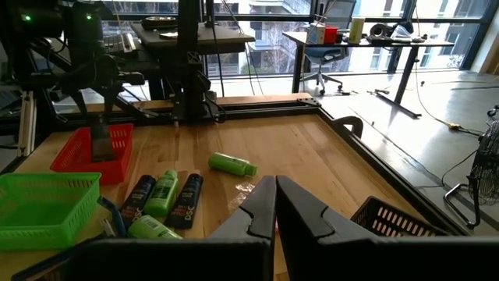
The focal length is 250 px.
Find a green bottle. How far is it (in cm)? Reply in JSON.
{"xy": [236, 166], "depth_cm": 49.7}
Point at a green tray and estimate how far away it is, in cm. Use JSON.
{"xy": [47, 200], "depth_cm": 41.6}
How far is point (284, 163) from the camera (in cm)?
54.7
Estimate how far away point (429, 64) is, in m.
4.043
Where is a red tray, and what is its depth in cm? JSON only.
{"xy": [73, 159], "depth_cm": 47.6}
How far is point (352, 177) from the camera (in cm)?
51.3
